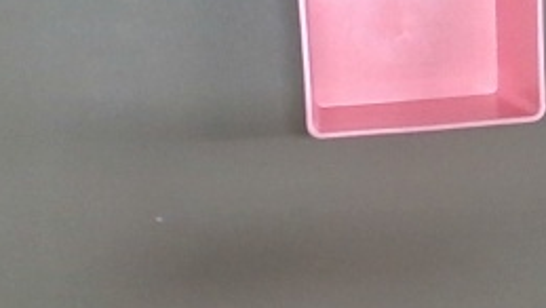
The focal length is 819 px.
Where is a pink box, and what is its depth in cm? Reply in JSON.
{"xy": [418, 43], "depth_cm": 55.3}
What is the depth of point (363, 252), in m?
0.581
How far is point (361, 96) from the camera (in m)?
0.559
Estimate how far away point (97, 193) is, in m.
0.573
